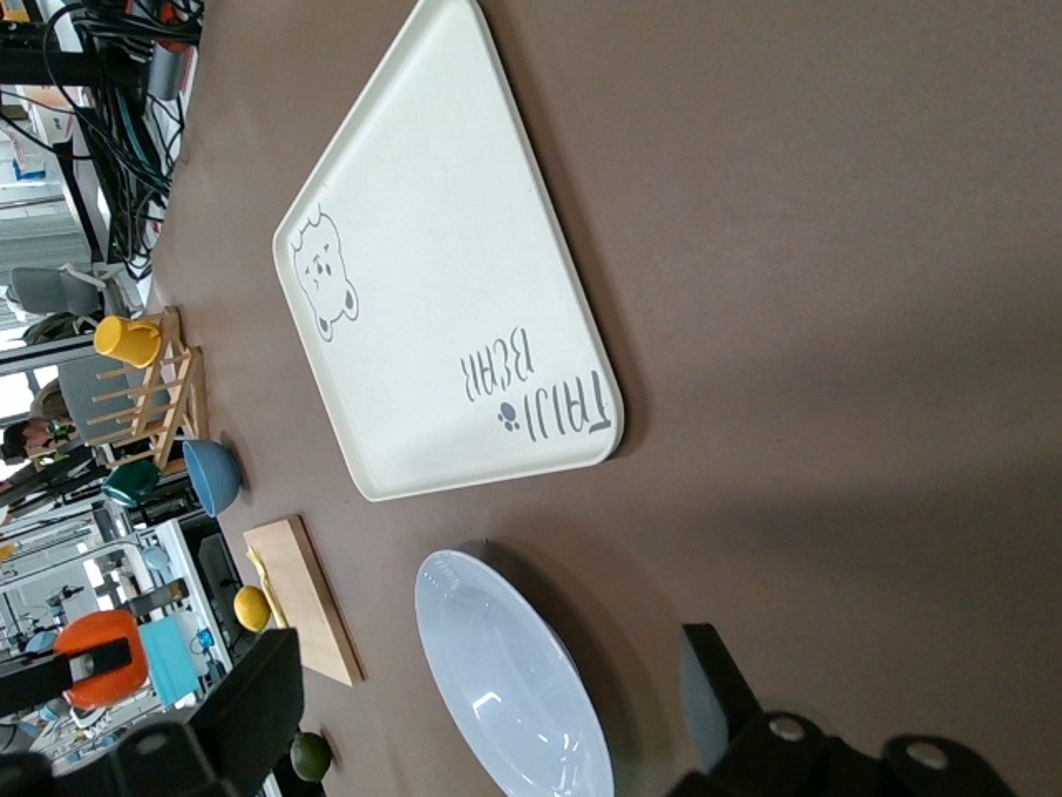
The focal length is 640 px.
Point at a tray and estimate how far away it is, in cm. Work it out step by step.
Location: (425, 269)
Edge pixels: (361, 95), (501, 479)
Apparent span = √((501 − 361)² + (479 − 95)²) = 409 px
Physical span ≈ 26.6 cm
Distance = focal length × physical span ÷ apparent span = 640 × 26.6 ÷ 409 = 41.6 cm
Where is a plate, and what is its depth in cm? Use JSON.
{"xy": [515, 696], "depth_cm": 50.0}
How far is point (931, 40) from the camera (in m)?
0.190
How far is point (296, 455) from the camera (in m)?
0.795
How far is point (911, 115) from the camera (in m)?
0.199
